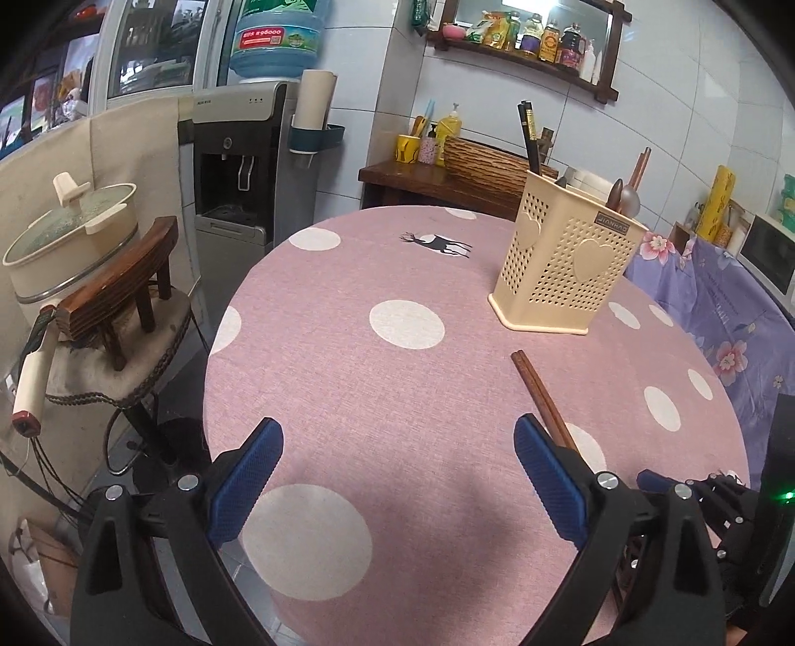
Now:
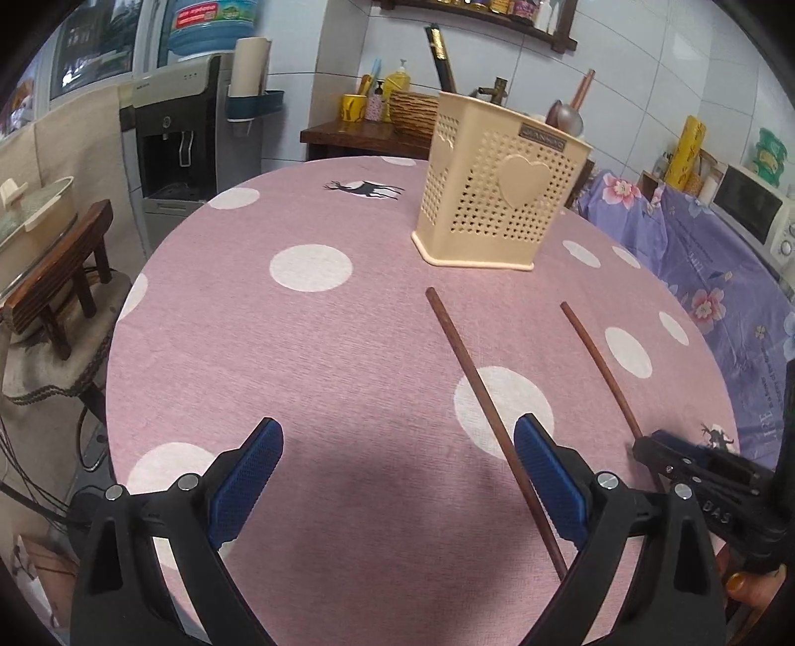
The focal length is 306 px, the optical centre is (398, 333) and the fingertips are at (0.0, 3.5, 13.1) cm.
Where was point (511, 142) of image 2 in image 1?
[588, 228]
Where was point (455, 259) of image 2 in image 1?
[529, 324]
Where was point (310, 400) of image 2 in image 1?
[427, 449]
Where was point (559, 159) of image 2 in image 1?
[621, 241]
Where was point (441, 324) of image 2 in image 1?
[527, 385]
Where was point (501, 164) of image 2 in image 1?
[577, 246]
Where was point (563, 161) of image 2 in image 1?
[624, 242]
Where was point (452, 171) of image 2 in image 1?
[538, 251]
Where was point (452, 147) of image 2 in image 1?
[540, 229]
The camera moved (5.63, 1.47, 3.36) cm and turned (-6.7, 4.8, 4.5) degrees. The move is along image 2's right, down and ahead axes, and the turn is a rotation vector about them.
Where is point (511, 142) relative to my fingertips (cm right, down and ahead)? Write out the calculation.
Same point in image 1: (588, 228)
Lens distortion: too large to triangulate
Depth by eye ≈ 19.2 cm
Right of the camera ≈ 8.8 cm
Down from the camera ≈ -14.9 cm
Offset = (right, down, depth) - fingertips = (8.8, -14.9, 19.2) - (0.0, 3.5, 13.1) = (8.8, -18.4, 6.1) cm
Between the fingers? no
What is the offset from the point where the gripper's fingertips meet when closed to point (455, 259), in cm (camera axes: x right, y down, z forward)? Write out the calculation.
Same point in image 1: (529, 324)
Lens distortion: too large to triangulate
Depth by eye ≈ 27.8 cm
Right of the camera ≈ 5.4 cm
Down from the camera ≈ -7.0 cm
Offset = (right, down, depth) - fingertips = (5.4, -7.0, 27.8) - (0.0, 3.5, 13.1) = (5.4, -10.5, 14.7) cm
Between the fingers? no
